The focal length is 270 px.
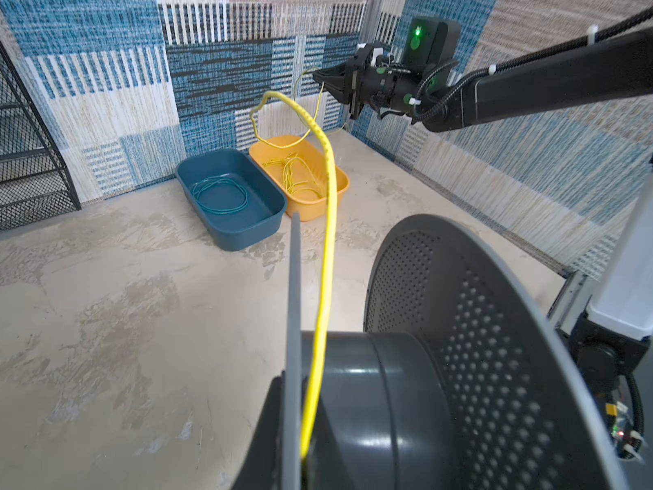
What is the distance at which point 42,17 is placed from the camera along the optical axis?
35.5 centimetres

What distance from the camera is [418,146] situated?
0.84 meters

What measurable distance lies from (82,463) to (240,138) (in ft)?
2.19

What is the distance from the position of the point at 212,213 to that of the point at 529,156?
2.342ft

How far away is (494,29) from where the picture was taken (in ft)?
2.00

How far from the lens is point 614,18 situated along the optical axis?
50.4 cm

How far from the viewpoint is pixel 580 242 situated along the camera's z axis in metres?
0.67

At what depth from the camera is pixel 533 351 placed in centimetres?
7.9

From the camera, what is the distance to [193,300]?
44.2cm

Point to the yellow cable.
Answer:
(329,221)

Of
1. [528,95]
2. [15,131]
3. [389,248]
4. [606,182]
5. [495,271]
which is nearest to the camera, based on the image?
[495,271]

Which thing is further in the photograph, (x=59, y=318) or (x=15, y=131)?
(x=15, y=131)

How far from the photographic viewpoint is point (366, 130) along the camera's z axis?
94.8 centimetres

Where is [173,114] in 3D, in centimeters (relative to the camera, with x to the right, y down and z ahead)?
(-34.2, -27.0, 56.8)

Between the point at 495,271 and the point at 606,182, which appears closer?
the point at 495,271

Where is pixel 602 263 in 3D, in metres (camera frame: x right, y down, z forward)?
(0.581, 0.036, 0.657)

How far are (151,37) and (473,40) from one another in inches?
26.68

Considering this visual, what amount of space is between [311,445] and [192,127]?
703 mm
